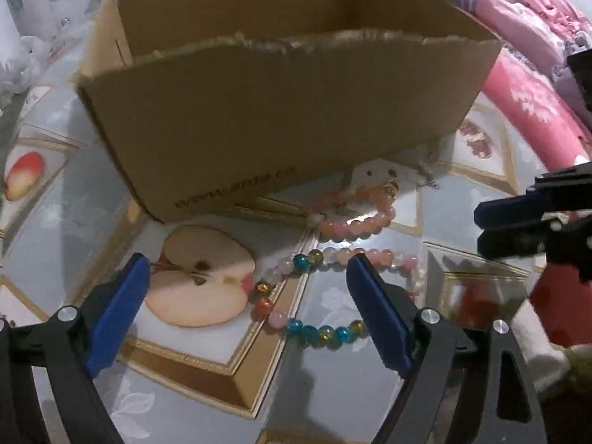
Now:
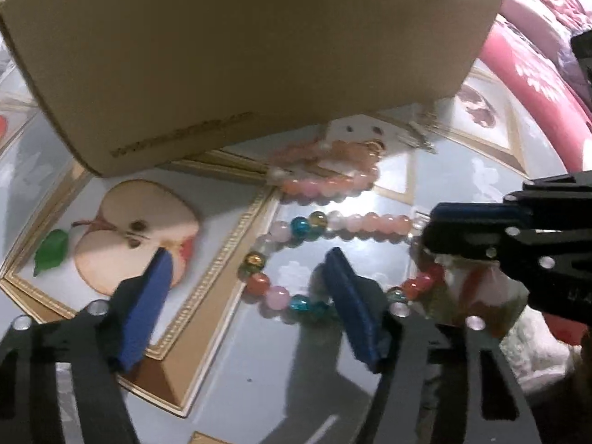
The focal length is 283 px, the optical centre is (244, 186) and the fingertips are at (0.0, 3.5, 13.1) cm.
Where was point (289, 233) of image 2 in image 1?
[327, 266]
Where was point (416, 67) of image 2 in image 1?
[428, 118]
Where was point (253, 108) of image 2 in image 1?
[294, 163]
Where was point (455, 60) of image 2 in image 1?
[459, 105]
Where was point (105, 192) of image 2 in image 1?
[166, 236]
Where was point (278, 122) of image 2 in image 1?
[314, 173]
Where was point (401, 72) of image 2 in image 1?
[415, 123]
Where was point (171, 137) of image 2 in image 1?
[227, 190]
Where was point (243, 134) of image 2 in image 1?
[283, 183]
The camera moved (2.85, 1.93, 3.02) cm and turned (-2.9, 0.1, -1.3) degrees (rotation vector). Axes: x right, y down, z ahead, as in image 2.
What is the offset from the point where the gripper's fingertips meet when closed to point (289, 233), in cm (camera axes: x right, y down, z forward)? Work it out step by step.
In image 1: (327, 266)
Lens distortion: too large to triangulate
Depth by eye ≈ 13.9 cm
Right of the camera = (x - centre x) * depth / focal length = (289 - 244) * 13.9 / 283 = 2.2 cm
Down from the camera = (y - centre y) * depth / focal length = (233 - 186) * 13.9 / 283 = 2.3 cm
Offset = (right, down, depth) - fingertips = (2.2, 2.3, 13.9) - (0.0, 3.5, 13.1) = (2.2, -1.2, 0.8) cm
Between the fingers? maybe
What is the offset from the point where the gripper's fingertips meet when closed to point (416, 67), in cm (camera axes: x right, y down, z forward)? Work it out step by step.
In image 1: (428, 118)
Lens distortion: too large to triangulate
Depth by eye ≈ 14.9 cm
Right of the camera ≈ 11.3 cm
Down from the camera ≈ -7.8 cm
Offset = (right, down, depth) - fingertips = (11.3, -7.8, 14.9) - (0.0, 3.5, 13.1) = (11.3, -11.3, 1.8) cm
Between the fingers? no
